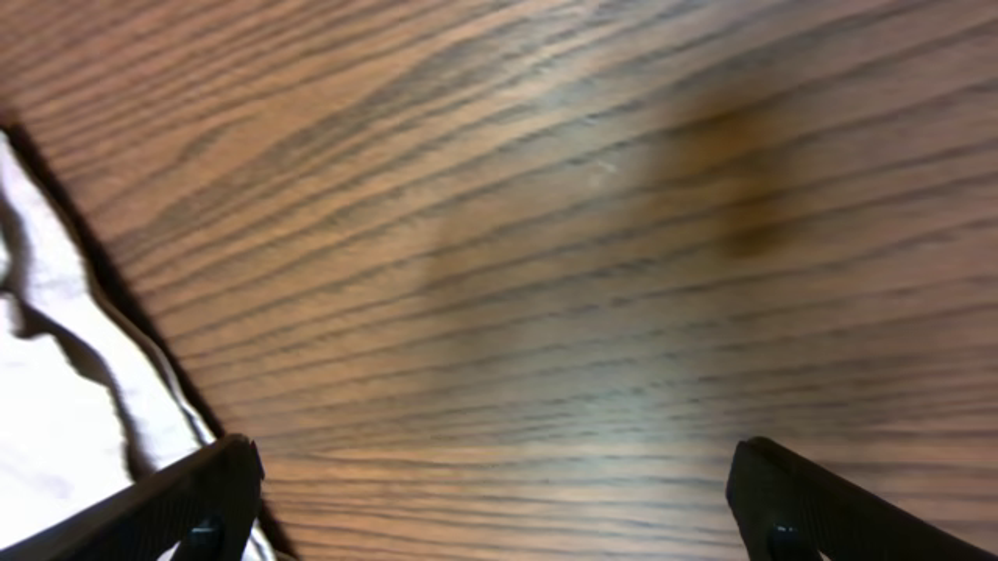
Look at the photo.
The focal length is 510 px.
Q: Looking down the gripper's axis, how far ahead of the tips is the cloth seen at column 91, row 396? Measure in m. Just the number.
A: 0.099
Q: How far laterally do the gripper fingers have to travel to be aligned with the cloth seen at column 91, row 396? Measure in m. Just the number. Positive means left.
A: 0.172
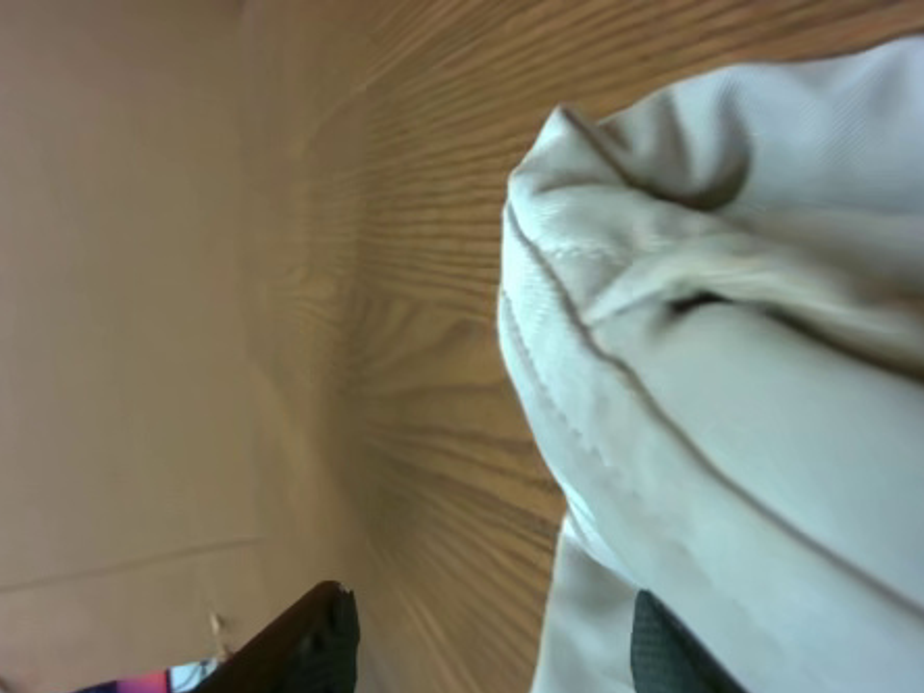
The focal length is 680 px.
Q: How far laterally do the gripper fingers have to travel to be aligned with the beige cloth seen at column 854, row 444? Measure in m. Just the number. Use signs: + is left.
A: -0.045
